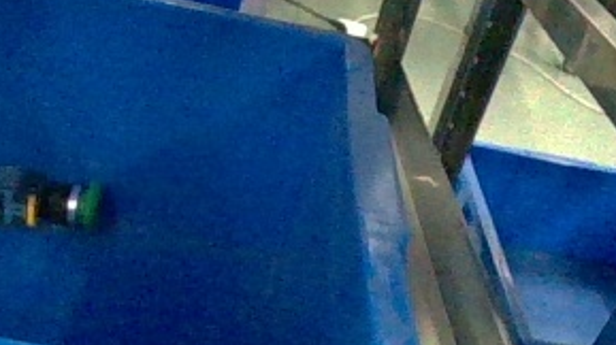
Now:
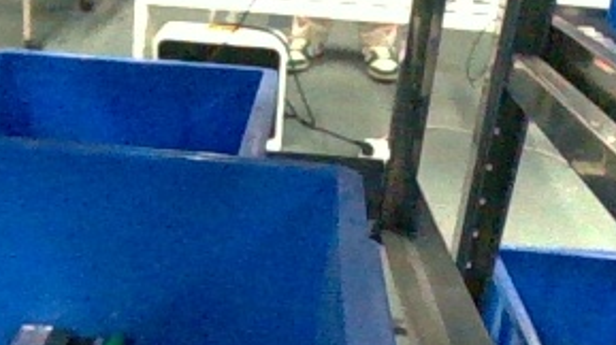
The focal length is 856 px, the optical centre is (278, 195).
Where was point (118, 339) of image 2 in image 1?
[96, 189]
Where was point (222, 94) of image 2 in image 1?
out of view
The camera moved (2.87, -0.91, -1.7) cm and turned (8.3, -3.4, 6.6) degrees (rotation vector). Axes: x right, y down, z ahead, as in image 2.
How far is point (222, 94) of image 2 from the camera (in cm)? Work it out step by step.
Same point in image 1: out of view, so can't triangulate
Depth: about 106.5 cm
